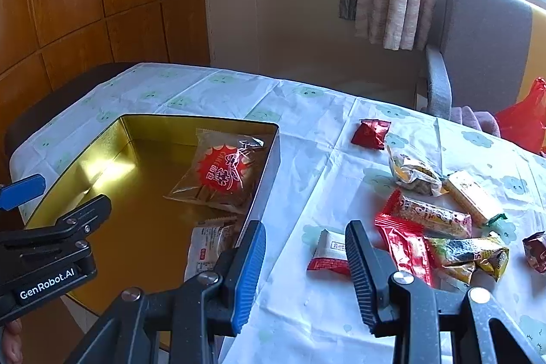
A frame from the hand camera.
**Question:** Turn the image a quarter turn anticlockwise: which of the long red packet near (404, 247) or the red candy near (370, 134) is then nearer the right-hand edge?
**Answer:** the long red packet

**Question:** If objects were handed over in order from the top of the image to the bottom, which of the red candy near (370, 134) or the long red packet near (404, 247) would be handed over last?
**Answer:** the long red packet

